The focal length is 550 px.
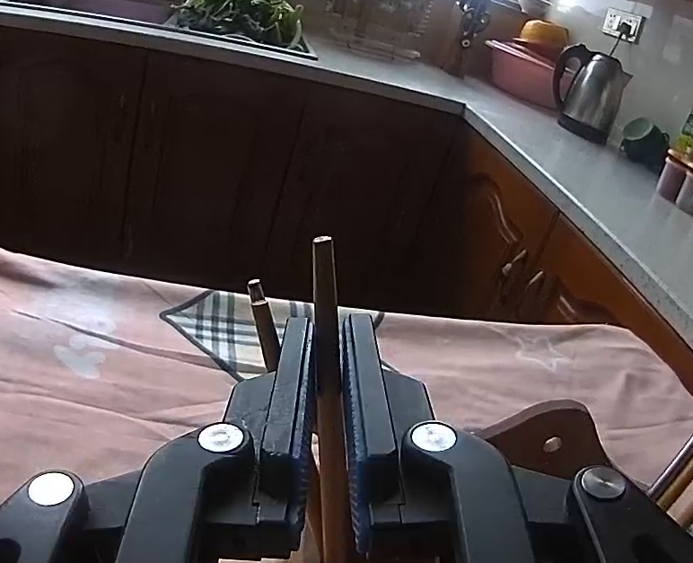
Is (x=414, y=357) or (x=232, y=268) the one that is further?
(x=232, y=268)

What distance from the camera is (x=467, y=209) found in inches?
44.77

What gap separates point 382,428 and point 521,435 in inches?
3.83

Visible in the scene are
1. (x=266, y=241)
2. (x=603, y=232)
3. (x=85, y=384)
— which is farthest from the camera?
(x=266, y=241)

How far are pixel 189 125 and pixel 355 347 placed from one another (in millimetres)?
1118

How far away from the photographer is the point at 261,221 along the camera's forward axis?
1.285m

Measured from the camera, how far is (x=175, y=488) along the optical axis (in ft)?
0.238

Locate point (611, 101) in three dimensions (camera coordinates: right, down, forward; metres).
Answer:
(0.689, -0.437, 1.254)

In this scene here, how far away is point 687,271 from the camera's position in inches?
26.96

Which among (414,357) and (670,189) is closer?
(414,357)

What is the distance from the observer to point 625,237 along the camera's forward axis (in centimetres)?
72.9

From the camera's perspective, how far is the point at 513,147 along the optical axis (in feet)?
3.260

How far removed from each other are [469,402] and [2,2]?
1.239 metres

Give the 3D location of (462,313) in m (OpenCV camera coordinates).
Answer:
(0.234, 0.069, 1.107)

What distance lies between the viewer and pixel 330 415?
0.396 ft

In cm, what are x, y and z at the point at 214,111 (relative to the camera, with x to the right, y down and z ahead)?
(-28.0, -35.6, 111.6)

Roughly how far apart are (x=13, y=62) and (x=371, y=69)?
82.7cm

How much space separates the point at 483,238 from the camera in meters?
1.071

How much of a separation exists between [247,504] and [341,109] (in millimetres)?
1153

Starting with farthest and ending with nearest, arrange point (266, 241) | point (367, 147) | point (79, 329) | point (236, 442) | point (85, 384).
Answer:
point (266, 241), point (367, 147), point (79, 329), point (85, 384), point (236, 442)

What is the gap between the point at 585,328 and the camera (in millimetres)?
575

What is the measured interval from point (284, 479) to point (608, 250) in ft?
2.454
